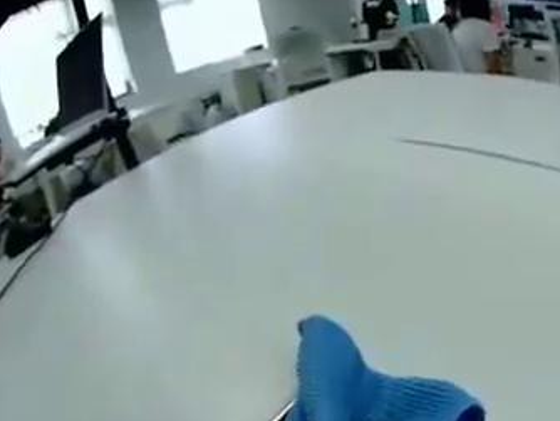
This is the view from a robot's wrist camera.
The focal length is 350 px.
Q1. Range to the blue cleaning cloth at [381, 401]? Use a full sentence.
A1. The estimated depth of the blue cleaning cloth at [381, 401] from the camera is 103 mm.

Q2. Which is the far one, the point at [168, 37] or the point at [163, 220]? Use a full sentence.
A2. Ranking the point at [168, 37] and the point at [163, 220] by depth, the farther comes out as the point at [168, 37].

Q3. What is the distance between the camera and the point at [388, 20]? Use a full sentence.
A3. The distance from the camera to the point at [388, 20] is 3919 mm.

Q4. Out of the point at [414, 74] and the point at [473, 348], which is closer in? Use a full sentence.
A4. In the depth comparison of the point at [414, 74] and the point at [473, 348], the closer one is the point at [473, 348].

